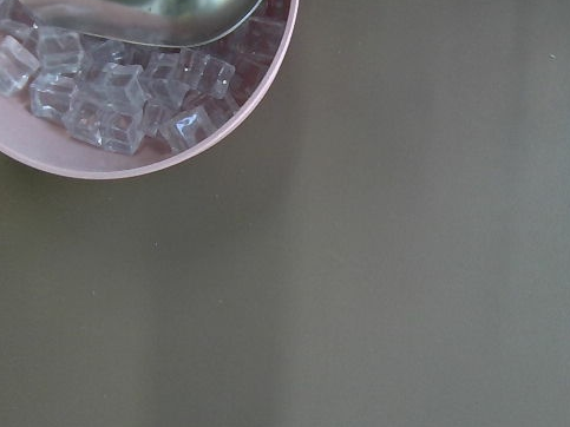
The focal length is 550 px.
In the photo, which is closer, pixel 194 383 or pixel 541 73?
pixel 541 73

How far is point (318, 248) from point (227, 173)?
0.255 feet

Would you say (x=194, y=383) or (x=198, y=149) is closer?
(x=198, y=149)

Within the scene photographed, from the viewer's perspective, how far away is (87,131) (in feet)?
1.07

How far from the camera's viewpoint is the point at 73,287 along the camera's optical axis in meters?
0.38

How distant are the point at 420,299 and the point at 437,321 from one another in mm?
18

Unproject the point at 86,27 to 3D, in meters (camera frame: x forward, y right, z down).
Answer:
(0.298, -0.107, -0.100)

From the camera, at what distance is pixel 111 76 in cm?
31.6

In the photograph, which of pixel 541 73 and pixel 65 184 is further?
pixel 65 184

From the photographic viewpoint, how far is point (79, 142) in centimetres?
32.9

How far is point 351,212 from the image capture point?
355 mm

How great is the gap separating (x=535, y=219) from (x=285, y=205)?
161mm

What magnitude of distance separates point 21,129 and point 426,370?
28.3 cm

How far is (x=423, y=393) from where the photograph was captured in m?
0.35

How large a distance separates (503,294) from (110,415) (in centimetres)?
27.1

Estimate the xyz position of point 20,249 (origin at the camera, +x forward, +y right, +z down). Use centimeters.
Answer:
(38.1, -17.9, 2.4)

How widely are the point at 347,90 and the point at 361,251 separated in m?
0.11

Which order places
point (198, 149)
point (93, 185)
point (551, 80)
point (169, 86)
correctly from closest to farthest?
point (198, 149), point (169, 86), point (551, 80), point (93, 185)

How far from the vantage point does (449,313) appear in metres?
0.35

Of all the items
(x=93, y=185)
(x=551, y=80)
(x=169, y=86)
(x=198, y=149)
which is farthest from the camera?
(x=93, y=185)

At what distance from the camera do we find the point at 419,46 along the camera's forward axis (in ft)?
1.15

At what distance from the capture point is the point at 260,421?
0.36 meters

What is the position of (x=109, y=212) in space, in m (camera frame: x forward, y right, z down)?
(0.374, -0.118, 0.000)
